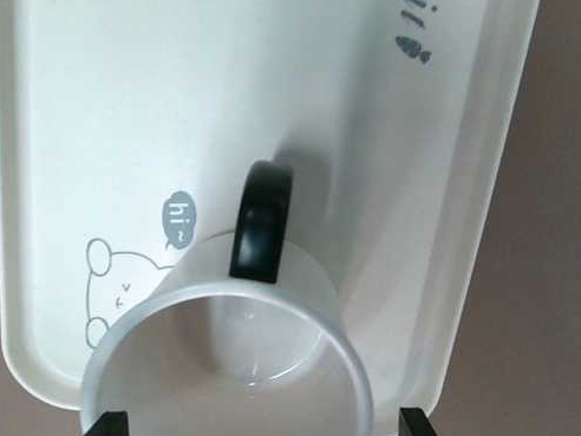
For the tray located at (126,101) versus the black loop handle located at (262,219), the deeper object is the tray.
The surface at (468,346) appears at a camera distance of 23 cm.
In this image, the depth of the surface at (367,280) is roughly 23 cm.
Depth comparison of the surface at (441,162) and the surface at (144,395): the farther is the surface at (441,162).
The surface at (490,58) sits 21 cm from the camera.
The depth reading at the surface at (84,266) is 23 cm.
